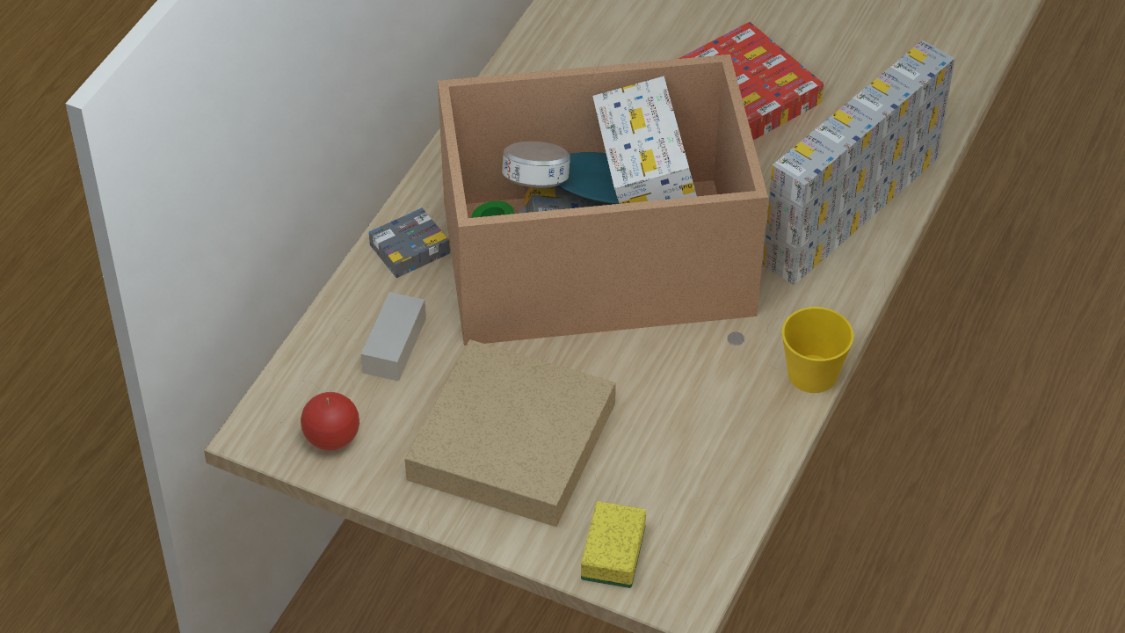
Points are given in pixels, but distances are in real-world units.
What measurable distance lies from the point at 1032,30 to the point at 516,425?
1.914m

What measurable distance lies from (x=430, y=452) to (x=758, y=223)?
0.494 metres

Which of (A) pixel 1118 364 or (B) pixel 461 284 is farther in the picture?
(A) pixel 1118 364

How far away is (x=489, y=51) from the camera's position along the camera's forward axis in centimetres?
355.5

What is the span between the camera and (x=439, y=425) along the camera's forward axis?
9.381 feet

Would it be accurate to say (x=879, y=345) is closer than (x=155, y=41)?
No

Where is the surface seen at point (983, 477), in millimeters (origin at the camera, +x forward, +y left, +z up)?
(3699, -662, -254)

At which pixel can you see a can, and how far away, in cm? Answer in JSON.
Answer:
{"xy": [535, 163], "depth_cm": 293.8}

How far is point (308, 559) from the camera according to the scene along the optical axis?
3558 millimetres

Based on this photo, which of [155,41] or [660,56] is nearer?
[155,41]

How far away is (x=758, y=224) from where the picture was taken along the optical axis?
290.4 cm

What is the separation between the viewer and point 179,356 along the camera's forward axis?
290.8cm

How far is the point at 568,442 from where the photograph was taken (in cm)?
284.2

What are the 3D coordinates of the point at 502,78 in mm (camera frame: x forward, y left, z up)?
(3009, 77, 304)

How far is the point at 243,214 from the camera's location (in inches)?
115.88

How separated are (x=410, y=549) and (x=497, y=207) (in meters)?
0.710

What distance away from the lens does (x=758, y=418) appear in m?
2.924

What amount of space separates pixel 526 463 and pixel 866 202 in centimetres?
62.3

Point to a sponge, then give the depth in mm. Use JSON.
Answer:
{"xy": [613, 544], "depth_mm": 2754}
